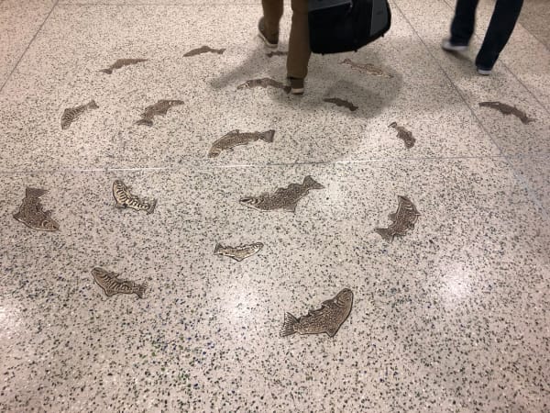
the large fish figure at pixel (x=282, y=196) maximum length: 0.38 m.
